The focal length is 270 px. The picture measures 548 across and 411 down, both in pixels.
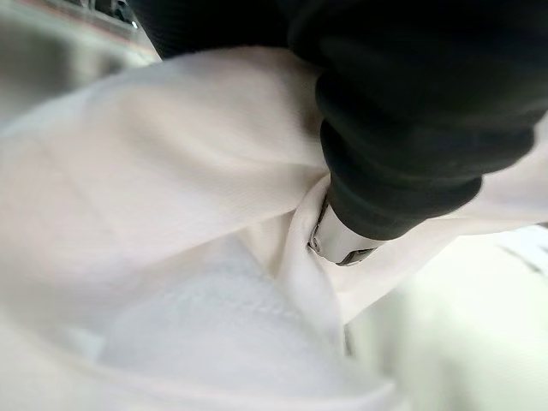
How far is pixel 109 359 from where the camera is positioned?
3.68 inches

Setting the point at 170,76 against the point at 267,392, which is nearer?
the point at 170,76

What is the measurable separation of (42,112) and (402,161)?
11.1 centimetres

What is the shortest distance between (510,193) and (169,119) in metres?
0.126

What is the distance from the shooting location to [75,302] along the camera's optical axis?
0.097m

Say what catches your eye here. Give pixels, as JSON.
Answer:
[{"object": "white cloth", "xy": [171, 214]}]

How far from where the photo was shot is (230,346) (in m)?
0.100

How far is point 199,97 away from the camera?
3.08 inches

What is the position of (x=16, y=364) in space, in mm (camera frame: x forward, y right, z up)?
(89, -91, -49)

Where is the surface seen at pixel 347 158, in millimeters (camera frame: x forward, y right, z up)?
(72, 18, 17)

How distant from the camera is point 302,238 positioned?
3.75 inches

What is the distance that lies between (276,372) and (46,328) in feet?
0.279

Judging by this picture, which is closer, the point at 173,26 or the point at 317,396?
the point at 173,26

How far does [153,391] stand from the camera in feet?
0.305

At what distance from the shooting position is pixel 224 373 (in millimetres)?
98

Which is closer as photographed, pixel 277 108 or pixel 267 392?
pixel 277 108

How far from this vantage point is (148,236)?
9.4cm
